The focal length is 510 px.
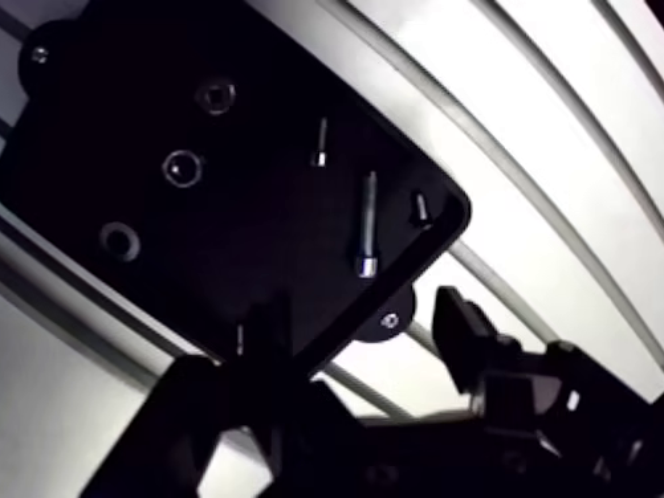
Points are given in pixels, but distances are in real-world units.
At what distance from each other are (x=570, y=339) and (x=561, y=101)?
0.480 feet

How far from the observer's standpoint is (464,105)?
23.2 cm

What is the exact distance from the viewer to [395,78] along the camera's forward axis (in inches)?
8.91

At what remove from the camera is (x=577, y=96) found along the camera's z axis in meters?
0.237

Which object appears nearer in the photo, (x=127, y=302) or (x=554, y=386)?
(x=554, y=386)

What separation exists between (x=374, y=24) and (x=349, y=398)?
0.210m

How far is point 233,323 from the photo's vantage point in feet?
0.874

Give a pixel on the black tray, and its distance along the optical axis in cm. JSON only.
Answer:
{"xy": [86, 131], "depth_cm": 21.7}

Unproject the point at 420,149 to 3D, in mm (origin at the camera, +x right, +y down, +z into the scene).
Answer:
(42, -47, 235)

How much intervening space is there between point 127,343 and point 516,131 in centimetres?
24.5

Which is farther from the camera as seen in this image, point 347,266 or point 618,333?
point 618,333

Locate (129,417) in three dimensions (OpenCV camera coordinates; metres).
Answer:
(-0.124, 0.106, 0.285)

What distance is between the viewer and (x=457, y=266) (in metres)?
0.267

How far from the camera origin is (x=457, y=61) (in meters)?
0.223

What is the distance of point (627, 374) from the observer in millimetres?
310

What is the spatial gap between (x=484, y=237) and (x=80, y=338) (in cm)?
23.3

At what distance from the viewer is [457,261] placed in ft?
0.873

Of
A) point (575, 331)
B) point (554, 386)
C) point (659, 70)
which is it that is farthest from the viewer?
point (575, 331)
